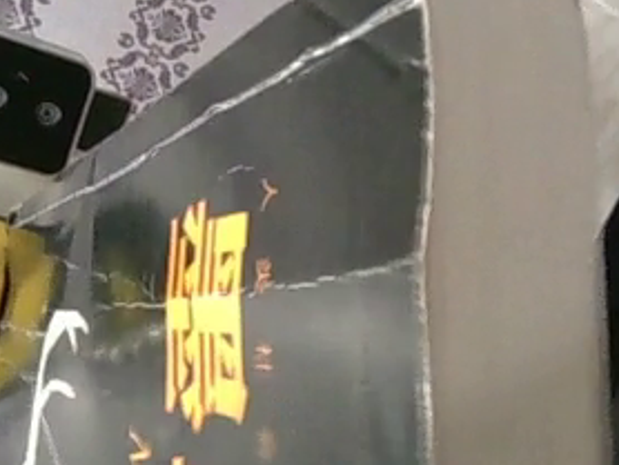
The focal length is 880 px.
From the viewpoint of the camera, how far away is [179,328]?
0.103 meters

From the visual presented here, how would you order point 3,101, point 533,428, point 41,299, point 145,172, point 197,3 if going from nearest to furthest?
point 533,428, point 145,172, point 41,299, point 3,101, point 197,3

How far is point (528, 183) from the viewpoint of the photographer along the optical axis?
61 millimetres

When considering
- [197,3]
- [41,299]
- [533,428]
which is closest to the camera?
[533,428]

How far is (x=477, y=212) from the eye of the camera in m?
0.060

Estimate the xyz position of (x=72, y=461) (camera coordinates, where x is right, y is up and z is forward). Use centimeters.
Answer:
(-3.8, -3.7, 13.8)

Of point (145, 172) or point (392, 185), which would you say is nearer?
point (392, 185)

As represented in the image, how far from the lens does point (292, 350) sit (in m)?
0.074

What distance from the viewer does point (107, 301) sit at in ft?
0.447

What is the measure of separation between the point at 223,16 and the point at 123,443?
747mm

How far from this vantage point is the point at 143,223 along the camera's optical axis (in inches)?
4.98

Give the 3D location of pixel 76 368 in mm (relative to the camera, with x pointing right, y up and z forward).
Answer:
(-39, -23, 146)

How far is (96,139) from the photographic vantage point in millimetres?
300

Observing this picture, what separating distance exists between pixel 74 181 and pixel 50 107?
0.128 meters

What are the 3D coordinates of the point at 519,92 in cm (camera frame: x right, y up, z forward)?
(1.5, 1.0, 6.1)

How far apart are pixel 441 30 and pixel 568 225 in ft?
0.053

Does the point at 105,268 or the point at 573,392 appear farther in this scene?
the point at 105,268

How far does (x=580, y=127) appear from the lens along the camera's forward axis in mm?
62

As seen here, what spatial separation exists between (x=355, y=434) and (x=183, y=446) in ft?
0.116

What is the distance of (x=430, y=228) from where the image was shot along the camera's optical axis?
5.9 cm

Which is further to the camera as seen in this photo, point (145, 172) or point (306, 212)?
point (145, 172)
